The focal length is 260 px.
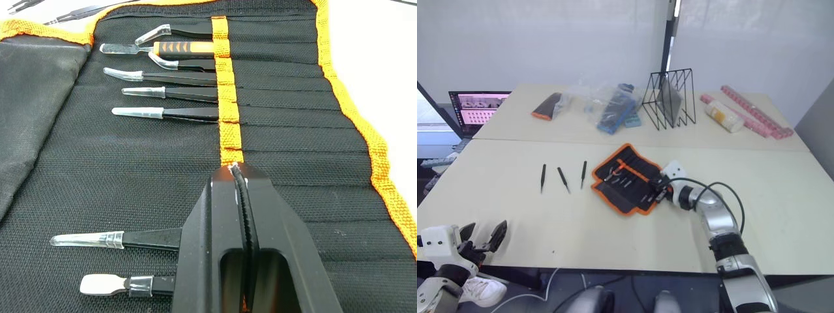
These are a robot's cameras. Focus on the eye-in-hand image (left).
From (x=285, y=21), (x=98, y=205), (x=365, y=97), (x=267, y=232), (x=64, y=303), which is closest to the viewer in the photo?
(x=267, y=232)

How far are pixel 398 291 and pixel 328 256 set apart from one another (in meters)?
0.024

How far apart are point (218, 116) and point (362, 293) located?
0.092 metres

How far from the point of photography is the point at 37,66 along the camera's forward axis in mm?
145

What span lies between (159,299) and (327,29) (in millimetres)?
194

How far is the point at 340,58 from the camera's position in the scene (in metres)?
0.170

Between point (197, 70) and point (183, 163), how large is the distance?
72 mm

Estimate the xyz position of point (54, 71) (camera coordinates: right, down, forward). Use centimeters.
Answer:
(-8.9, -4.9, 14.6)

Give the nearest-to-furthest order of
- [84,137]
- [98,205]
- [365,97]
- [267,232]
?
[267,232], [98,205], [84,137], [365,97]

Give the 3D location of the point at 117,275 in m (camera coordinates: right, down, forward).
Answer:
(-0.031, 0.041, 0.088)

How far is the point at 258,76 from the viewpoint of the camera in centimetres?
15.3

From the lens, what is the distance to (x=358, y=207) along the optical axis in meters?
0.103

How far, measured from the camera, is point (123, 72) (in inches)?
5.91

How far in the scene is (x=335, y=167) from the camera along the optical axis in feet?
0.371

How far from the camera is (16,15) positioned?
0.645ft

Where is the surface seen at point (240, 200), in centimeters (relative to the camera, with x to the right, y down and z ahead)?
(0.9, 1.2, 7.2)

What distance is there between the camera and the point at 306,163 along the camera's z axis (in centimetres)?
11.3

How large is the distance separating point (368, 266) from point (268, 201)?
2.06 inches

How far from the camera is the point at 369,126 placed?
127mm

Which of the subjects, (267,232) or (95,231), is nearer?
(267,232)

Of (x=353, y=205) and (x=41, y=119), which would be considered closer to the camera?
(x=353, y=205)

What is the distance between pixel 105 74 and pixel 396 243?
167 millimetres

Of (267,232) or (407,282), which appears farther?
(407,282)
